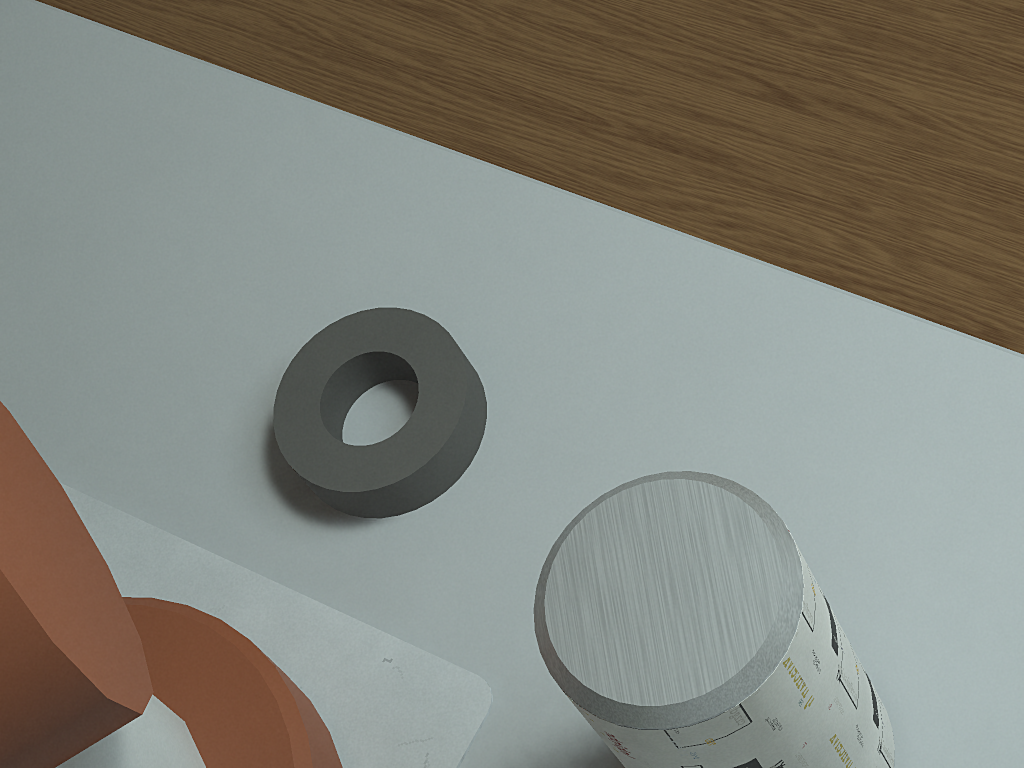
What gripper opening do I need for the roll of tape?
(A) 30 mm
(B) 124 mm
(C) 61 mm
(C) 61 mm
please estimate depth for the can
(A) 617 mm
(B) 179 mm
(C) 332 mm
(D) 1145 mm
(A) 617 mm
